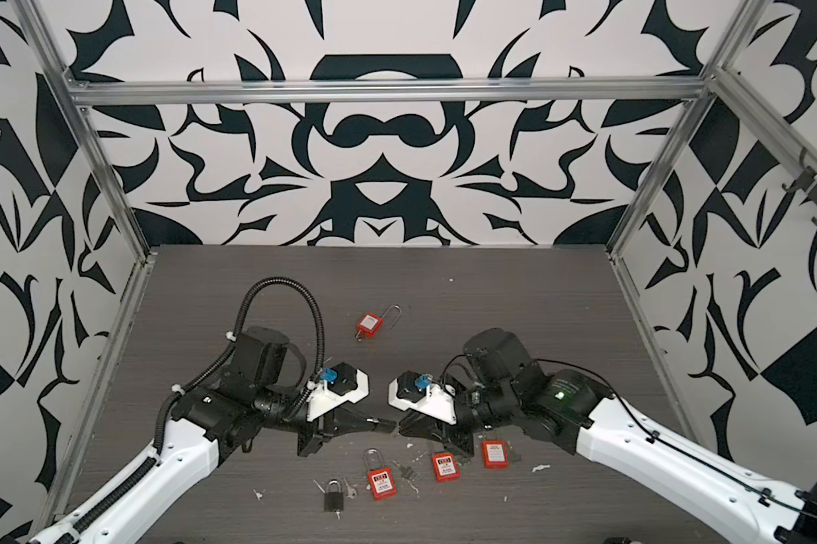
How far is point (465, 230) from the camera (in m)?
1.262
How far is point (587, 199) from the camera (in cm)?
121.1
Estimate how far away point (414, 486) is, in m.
0.873
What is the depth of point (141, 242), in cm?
125.2
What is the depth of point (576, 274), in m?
1.209
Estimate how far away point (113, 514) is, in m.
0.453
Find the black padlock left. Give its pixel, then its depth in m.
(334, 500), 0.852 m
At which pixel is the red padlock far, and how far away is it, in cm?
(370, 323), 108.1 cm
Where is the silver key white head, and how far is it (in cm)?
(406, 473), 88.4 cm
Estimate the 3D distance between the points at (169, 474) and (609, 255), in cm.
116.2
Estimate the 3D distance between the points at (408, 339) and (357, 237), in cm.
33.4
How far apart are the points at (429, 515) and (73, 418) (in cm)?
71.8
